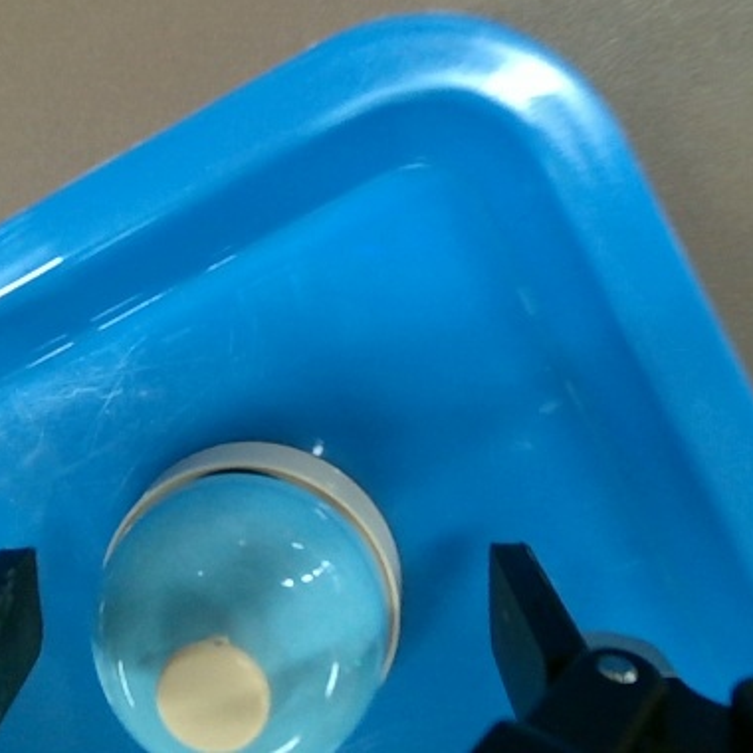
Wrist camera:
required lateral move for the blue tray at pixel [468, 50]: Right
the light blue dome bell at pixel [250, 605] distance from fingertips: 2.7 centimeters
